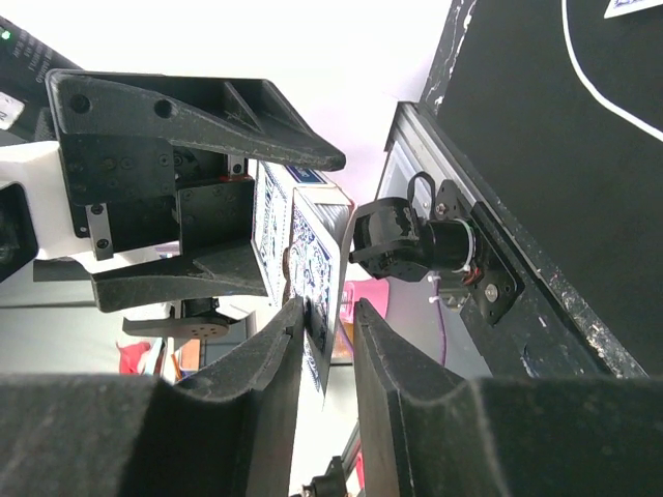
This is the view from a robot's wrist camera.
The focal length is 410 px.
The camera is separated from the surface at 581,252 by 13 inches.
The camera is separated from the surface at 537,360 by 15 inches.
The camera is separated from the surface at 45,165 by 7 inches.
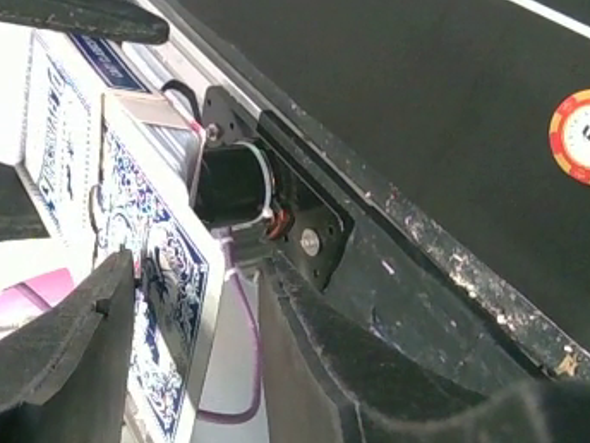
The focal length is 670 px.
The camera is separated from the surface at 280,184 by 20 inches.
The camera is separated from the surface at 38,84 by 8 inches.
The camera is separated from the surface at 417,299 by 17 inches.
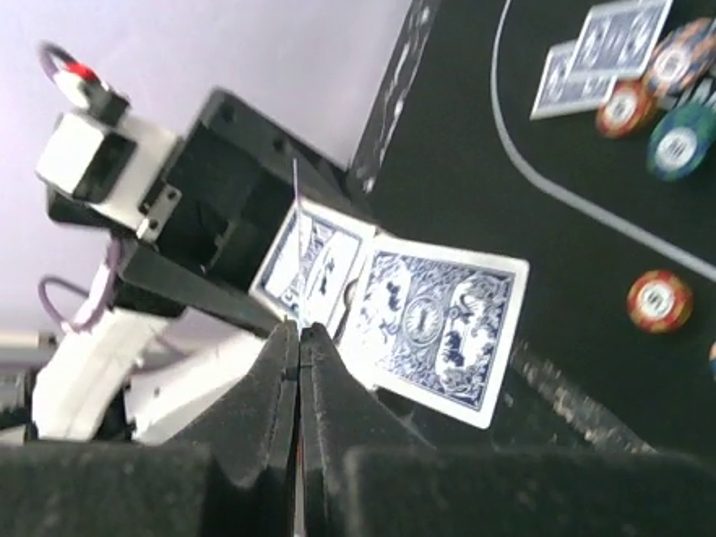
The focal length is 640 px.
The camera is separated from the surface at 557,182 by 22 inches.
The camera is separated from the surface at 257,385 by 4 inches.
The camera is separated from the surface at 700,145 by 17 inches.
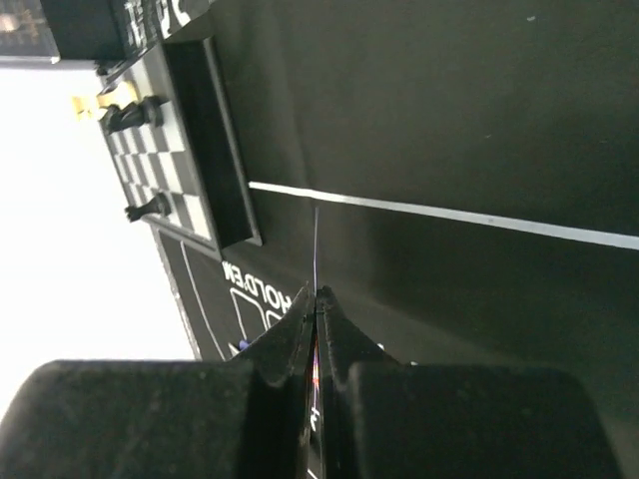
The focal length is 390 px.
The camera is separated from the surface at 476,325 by 7 inches.
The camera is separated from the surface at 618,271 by 5 inches.
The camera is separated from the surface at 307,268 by 11 inches.
